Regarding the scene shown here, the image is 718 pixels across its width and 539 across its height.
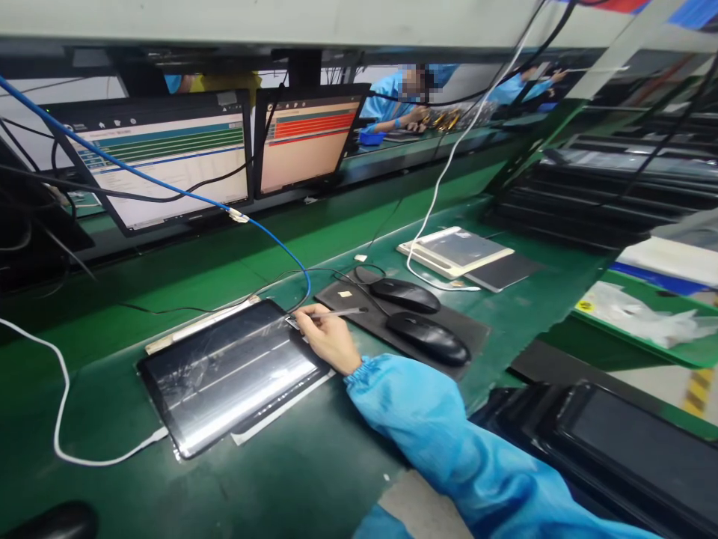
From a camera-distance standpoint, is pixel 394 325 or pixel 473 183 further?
pixel 473 183

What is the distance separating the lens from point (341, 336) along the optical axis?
1.089 ft

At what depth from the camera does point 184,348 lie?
300mm

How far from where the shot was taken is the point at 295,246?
23.71 inches

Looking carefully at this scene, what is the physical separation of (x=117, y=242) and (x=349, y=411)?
625mm

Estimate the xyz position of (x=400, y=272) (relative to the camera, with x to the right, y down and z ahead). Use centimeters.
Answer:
(7.8, 0.8, 59.8)

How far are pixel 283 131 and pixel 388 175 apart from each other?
0.616m

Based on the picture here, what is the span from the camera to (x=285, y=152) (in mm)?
615

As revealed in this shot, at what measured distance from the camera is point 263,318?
0.359 meters

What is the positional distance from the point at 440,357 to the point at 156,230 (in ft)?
2.166

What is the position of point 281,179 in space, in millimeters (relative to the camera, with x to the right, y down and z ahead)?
(-215, -357, 681)

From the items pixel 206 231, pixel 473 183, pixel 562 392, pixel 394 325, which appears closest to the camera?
pixel 394 325

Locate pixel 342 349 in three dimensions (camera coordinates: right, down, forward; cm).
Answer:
(-2.1, 13.5, 32.3)

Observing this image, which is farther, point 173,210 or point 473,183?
point 473,183

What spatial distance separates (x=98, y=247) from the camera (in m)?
0.357

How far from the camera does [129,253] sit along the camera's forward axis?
0.406 metres

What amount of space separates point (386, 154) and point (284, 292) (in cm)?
195.2

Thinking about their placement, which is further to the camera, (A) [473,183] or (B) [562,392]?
(A) [473,183]

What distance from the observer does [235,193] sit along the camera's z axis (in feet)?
1.830

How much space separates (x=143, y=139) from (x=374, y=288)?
0.570 meters

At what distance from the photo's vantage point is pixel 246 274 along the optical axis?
47.1cm

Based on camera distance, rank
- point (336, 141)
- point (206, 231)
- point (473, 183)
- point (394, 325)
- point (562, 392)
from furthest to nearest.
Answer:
point (473, 183)
point (336, 141)
point (562, 392)
point (206, 231)
point (394, 325)

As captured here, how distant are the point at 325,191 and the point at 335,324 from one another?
2.359ft
